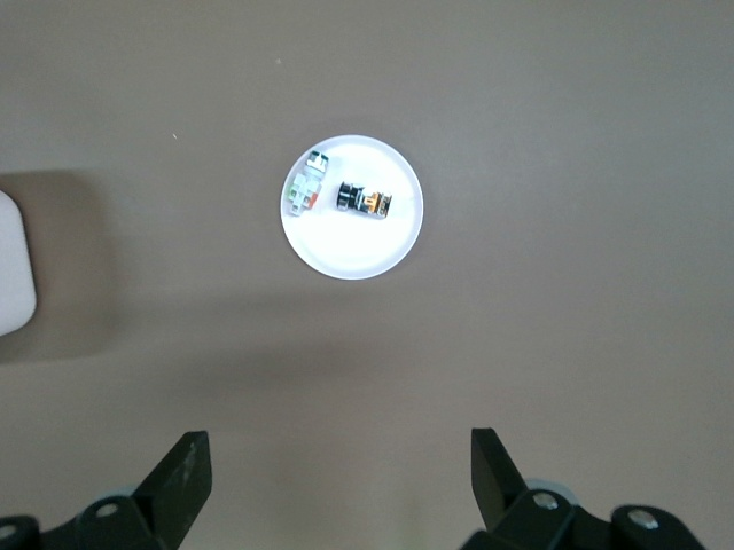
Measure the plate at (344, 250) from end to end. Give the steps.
True size: about 18.8 cm
Endpoints: (352, 135), (352, 280)
Apparent size = 280 - 135 = 145 px
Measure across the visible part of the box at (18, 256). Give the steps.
True size: about 16.1 cm
Endpoints: (18, 207), (18, 329)
Apparent size = 329 - 207 = 122 px
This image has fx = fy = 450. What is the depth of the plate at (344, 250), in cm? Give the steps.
Distance from the camera = focal length * true size / apparent size = 450 * 18.8 / 145 = 58.3 cm
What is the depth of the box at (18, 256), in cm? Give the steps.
Distance from the camera = focal length * true size / apparent size = 450 * 16.1 / 122 = 59.4 cm
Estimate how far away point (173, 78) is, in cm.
57.4
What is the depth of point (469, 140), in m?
0.577
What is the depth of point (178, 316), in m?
0.611
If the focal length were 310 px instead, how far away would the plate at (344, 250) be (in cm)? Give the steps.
Distance from the camera = focal length * true size / apparent size = 310 * 18.8 / 145 = 40.2 cm
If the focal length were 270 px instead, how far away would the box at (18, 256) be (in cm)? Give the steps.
Distance from the camera = focal length * true size / apparent size = 270 * 16.1 / 122 = 35.6 cm
